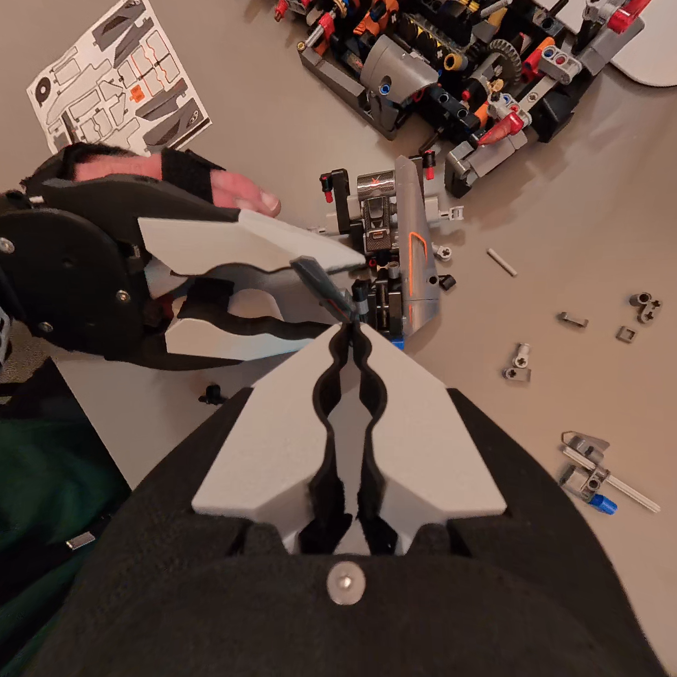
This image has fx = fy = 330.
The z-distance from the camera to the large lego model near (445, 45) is 8.1 inches.
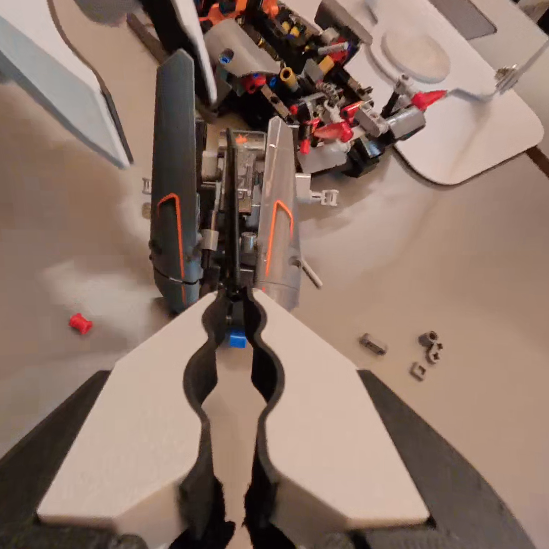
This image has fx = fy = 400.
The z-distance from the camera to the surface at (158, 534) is 2.4 inches.
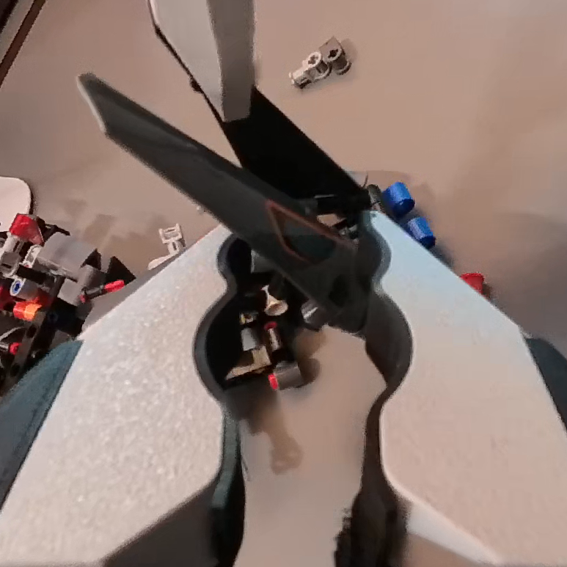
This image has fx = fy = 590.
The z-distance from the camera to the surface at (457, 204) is 7.3 inches.
